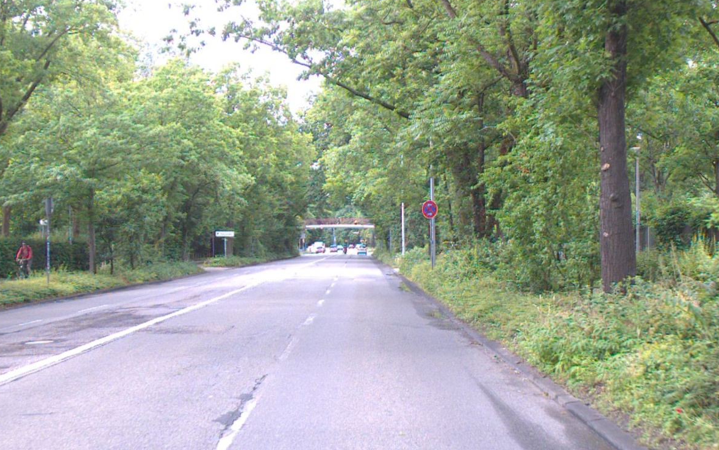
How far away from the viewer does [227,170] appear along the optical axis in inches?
2656

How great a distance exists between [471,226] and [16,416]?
22018 mm

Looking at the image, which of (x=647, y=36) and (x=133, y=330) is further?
(x=133, y=330)

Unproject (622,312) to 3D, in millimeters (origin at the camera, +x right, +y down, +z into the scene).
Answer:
(2862, 905, 10654)

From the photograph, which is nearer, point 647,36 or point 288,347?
point 647,36

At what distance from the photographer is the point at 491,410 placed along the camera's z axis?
30.1 feet

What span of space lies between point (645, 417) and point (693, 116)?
2449 centimetres

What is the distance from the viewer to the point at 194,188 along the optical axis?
62.8m

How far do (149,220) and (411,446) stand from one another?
1663 inches

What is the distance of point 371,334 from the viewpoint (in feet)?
56.2

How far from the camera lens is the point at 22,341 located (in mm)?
16380

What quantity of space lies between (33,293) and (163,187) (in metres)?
26.3

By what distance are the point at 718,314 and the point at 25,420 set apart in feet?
19.2

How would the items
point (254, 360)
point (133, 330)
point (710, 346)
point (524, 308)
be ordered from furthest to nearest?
point (133, 330), point (524, 308), point (254, 360), point (710, 346)

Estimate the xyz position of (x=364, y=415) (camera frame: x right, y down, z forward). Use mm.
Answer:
(41, 1624, 8798)

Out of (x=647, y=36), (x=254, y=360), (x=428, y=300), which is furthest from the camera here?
(x=428, y=300)

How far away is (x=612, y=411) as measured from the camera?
329 inches

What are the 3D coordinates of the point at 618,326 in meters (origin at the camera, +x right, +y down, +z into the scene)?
(2.69, 1.00, 10.14)

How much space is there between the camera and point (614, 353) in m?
10.1

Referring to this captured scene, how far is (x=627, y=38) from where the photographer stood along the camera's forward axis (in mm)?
12034

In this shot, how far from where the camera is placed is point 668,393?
7582 mm

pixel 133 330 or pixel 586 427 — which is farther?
pixel 133 330

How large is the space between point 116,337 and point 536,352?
25.2 ft
